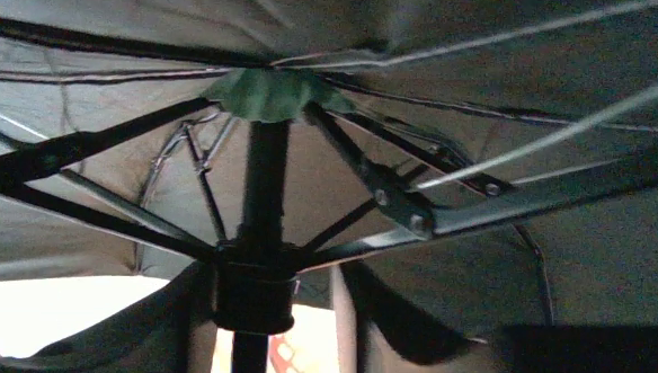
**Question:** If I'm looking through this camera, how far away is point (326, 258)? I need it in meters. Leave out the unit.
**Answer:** 0.121

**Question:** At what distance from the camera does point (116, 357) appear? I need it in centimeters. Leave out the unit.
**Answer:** 6.4

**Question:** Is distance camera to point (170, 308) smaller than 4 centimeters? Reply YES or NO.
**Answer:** NO

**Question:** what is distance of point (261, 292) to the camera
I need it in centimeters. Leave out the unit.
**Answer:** 12.6

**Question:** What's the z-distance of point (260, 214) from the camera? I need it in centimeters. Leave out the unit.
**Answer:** 13.0

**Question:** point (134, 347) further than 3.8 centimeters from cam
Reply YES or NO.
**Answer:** YES

